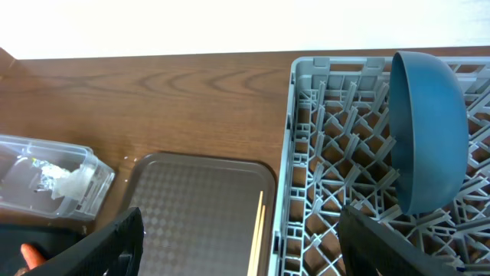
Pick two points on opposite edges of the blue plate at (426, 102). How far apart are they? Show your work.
Actual size ≈ 16.4 cm
Edges: (423, 53), (434, 209)
Apparent size = √((434 - 423)² + (209 - 53)²) = 156 px
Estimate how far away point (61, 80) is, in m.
0.733
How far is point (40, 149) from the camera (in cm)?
57.4
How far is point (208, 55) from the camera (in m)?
0.673
